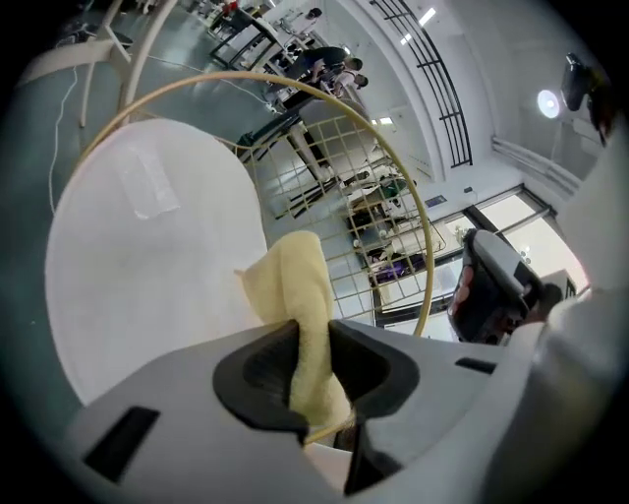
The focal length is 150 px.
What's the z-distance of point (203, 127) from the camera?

26.3 inches

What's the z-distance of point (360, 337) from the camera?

3.4 inches

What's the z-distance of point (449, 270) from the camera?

77.7 inches

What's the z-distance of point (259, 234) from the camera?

10.8 inches

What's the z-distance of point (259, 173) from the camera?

41.4 inches

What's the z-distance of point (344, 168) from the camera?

27.9 inches

